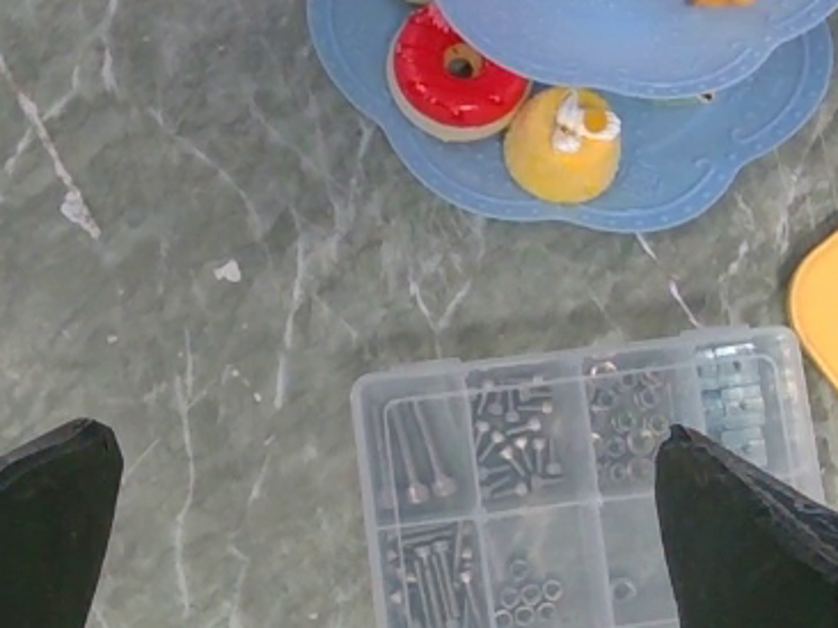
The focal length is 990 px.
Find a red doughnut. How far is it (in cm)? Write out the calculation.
Location: (461, 95)
Edge pixels: (396, 42), (502, 125)
Apparent size = √((502 − 396)² + (125 − 42)²) = 135 px
Real size ≈ 6.3 cm
Distance = focal length × real size ÷ apparent size = 990 × 6.3 ÷ 135 = 46.2 cm
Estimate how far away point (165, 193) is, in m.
0.48
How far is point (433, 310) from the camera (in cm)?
48.0
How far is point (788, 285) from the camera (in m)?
0.49
